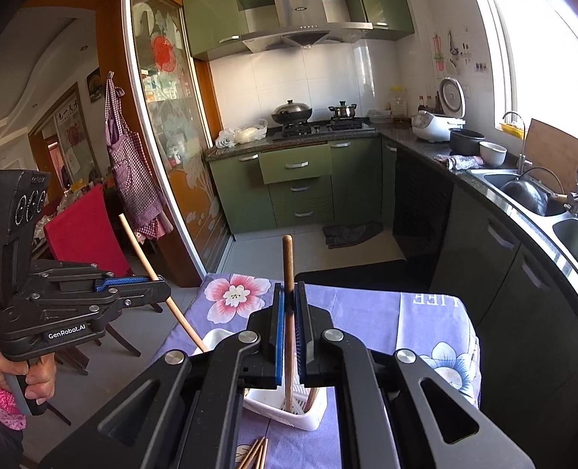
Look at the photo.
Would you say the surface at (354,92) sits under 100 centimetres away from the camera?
nope

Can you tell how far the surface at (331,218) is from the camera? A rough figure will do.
185 centimetres

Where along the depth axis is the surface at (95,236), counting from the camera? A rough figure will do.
90 centimetres

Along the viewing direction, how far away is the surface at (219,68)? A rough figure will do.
163 centimetres

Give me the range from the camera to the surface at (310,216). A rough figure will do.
184 centimetres

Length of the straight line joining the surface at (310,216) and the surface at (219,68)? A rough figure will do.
157 centimetres

